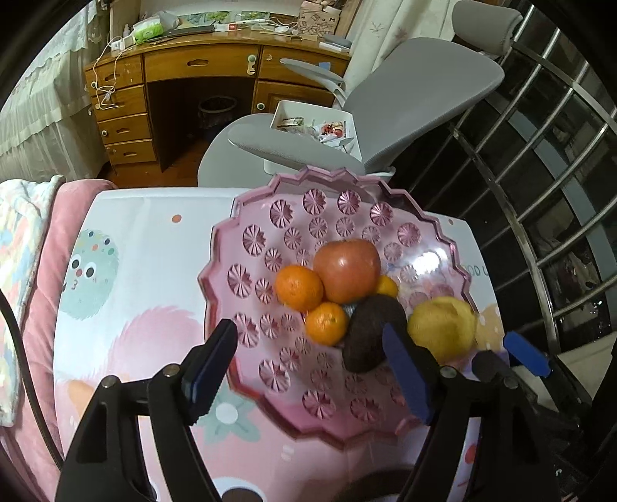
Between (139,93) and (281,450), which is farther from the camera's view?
(139,93)

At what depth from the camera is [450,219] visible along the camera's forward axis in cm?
37.9

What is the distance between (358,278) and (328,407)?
0.11 metres

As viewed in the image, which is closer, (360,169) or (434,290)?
(434,290)

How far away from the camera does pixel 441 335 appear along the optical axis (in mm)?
159

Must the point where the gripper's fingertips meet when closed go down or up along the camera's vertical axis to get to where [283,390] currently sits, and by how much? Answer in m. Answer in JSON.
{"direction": "down", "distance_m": 0.059}

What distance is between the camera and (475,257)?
0.35 meters

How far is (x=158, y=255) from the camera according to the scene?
226mm

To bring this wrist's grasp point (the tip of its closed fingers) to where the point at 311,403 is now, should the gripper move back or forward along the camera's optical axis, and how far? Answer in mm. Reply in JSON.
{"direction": "forward", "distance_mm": 27}

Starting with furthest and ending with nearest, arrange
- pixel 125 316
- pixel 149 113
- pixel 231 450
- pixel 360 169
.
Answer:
pixel 149 113, pixel 360 169, pixel 125 316, pixel 231 450

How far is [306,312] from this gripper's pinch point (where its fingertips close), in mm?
86

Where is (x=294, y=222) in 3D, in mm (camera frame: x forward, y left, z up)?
(246, 14, 42)

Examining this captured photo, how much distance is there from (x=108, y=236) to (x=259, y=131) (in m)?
0.26

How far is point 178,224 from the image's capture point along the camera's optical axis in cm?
24.8

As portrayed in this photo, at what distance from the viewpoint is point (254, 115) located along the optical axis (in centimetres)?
71.0

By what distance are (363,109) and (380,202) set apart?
449 mm

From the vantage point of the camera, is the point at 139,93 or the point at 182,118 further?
the point at 182,118

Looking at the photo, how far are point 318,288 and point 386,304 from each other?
0.205ft

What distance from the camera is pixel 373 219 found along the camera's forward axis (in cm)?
27.2

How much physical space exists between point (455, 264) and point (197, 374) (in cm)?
27.1

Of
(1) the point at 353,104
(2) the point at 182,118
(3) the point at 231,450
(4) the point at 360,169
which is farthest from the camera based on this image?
(2) the point at 182,118

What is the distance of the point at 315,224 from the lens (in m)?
0.26

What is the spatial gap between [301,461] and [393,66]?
0.82m

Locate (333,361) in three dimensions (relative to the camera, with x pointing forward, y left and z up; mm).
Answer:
(211, -25, -94)

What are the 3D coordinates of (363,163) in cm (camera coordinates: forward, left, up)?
(46.1, -11.8, 20.8)

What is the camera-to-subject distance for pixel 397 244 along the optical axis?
0.27m

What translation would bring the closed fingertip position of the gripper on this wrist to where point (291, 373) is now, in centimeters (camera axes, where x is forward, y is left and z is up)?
(4.7, 1.3, -5.6)
